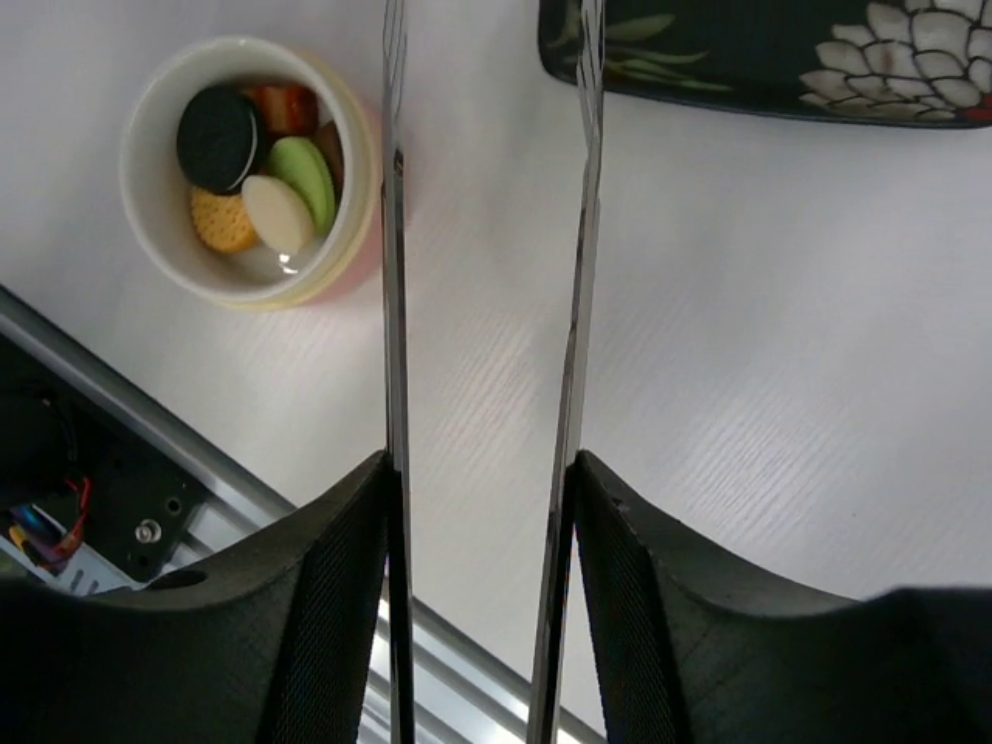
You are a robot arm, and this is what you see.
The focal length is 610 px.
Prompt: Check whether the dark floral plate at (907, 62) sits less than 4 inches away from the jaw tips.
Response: nope

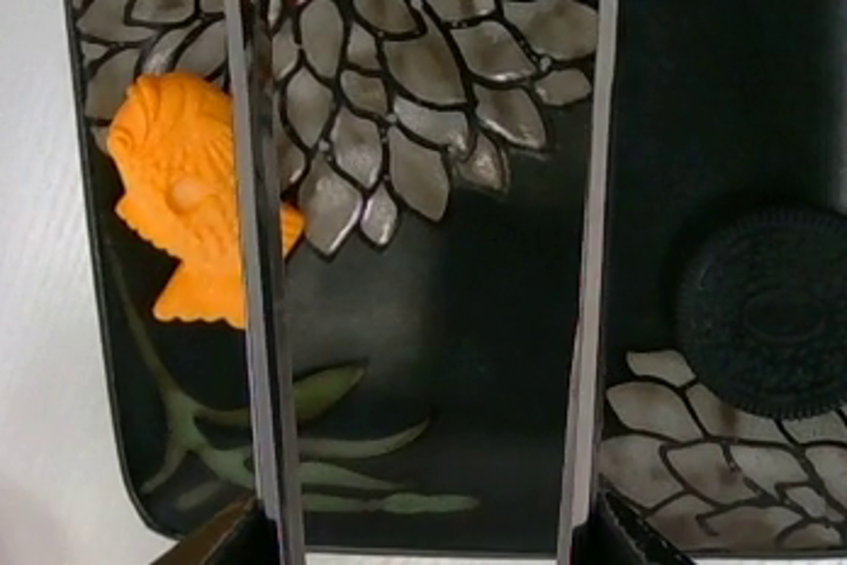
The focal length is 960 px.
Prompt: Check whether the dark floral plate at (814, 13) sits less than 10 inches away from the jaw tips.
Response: yep

